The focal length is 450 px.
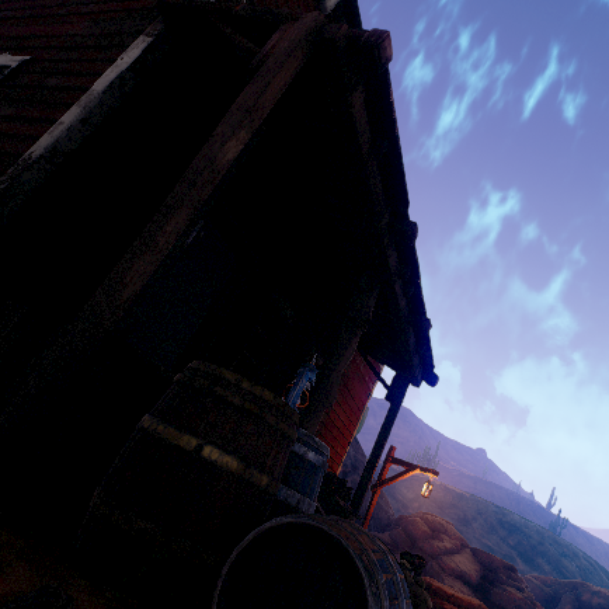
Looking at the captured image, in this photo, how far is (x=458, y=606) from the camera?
488 inches

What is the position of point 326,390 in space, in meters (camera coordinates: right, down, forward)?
(0.27, 1.00, 5.08)

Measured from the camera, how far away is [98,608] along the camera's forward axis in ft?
4.57

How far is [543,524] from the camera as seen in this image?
238 ft

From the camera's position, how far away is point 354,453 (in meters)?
31.9

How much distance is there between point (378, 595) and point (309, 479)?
95cm

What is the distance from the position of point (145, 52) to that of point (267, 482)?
4.05 meters

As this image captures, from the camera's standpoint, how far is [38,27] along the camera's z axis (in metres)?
5.43

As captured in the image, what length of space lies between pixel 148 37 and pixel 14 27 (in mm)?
2520

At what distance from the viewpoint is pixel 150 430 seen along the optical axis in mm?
1898

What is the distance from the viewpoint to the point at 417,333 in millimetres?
6973

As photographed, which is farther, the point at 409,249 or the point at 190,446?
the point at 409,249

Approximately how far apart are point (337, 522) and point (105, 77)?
4.14m

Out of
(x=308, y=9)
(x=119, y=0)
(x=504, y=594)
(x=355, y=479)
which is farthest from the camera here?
(x=355, y=479)

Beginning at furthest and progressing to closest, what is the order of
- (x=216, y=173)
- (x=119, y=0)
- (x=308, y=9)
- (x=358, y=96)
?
(x=308, y=9)
(x=119, y=0)
(x=358, y=96)
(x=216, y=173)

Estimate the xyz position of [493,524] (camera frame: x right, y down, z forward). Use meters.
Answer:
(24.10, 27.95, 54.56)

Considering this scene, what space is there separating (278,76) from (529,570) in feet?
205

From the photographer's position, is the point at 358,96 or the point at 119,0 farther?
the point at 119,0

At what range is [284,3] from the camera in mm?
5758

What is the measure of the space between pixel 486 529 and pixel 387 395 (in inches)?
2238

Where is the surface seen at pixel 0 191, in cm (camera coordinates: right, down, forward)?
(-226, -83, 355)

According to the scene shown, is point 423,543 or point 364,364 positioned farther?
point 423,543

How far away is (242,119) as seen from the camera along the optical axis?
286 centimetres
